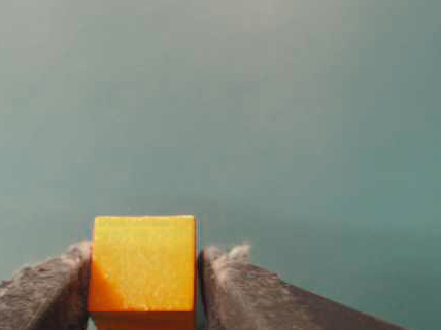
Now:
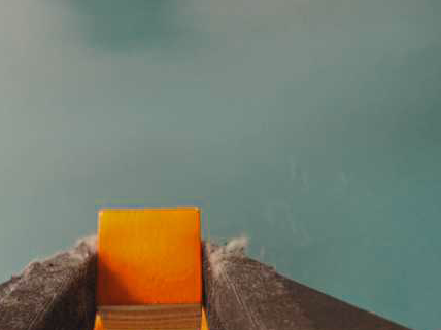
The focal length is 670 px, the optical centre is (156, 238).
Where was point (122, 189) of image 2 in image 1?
out of view
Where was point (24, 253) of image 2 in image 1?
out of view
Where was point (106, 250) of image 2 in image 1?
moved
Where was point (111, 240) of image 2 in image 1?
moved
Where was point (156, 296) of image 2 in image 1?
moved
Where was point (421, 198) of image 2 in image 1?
out of view
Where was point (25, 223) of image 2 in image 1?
out of view
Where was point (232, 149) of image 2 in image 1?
out of view
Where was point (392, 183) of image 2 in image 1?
out of view
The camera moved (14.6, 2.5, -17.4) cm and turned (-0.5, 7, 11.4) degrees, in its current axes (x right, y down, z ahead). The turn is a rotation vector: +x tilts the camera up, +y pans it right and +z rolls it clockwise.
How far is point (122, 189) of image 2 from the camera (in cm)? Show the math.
Same point in image 1: out of view, so can't triangulate
Depth by eye ~ 34.6 cm
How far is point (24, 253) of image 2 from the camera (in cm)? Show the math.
Same point in image 1: out of view, so can't triangulate
Depth by eye ~ 33.4 cm
